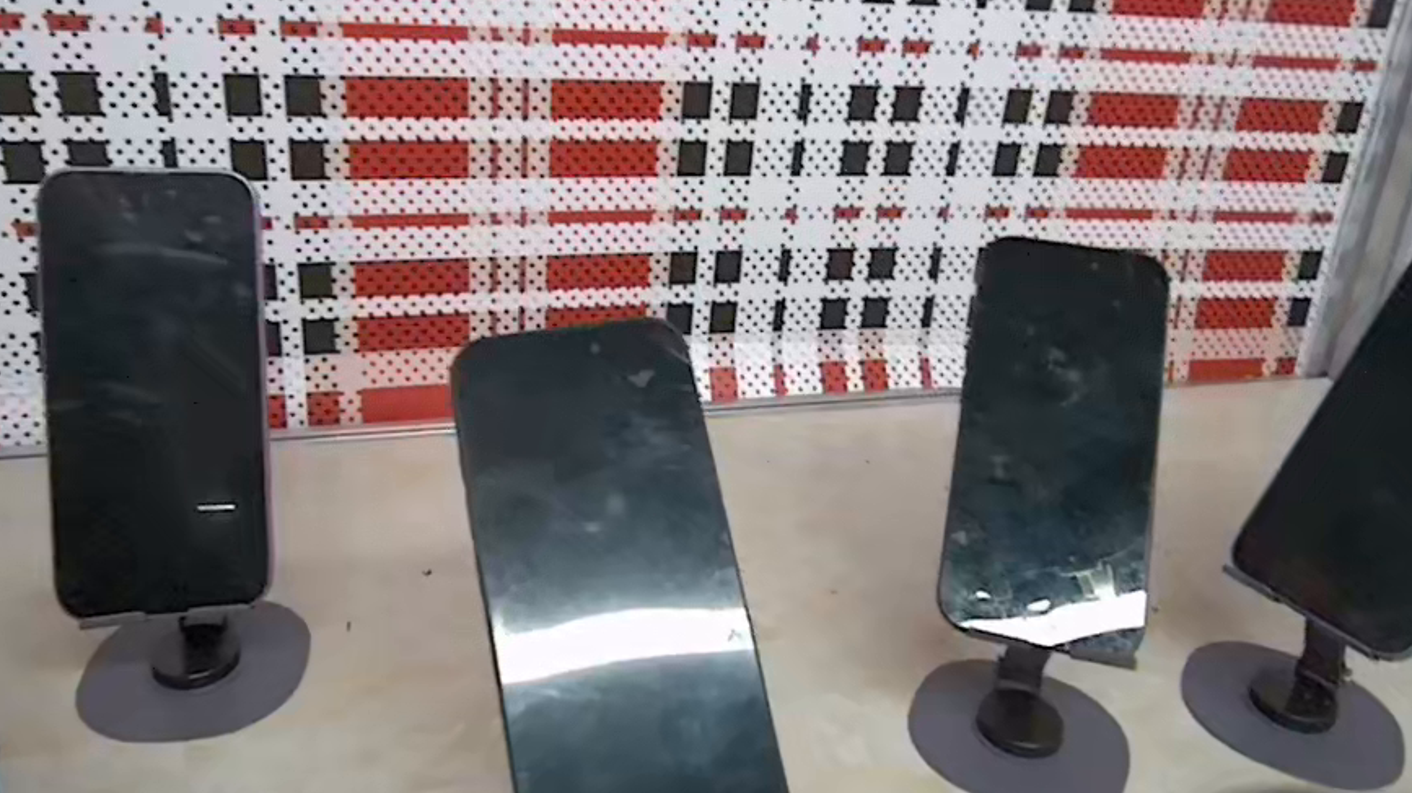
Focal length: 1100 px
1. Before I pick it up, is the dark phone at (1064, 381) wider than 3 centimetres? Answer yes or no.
yes
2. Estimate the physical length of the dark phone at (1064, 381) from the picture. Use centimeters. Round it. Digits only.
14
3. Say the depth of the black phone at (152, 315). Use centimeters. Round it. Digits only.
38
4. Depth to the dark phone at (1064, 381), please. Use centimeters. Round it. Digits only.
41
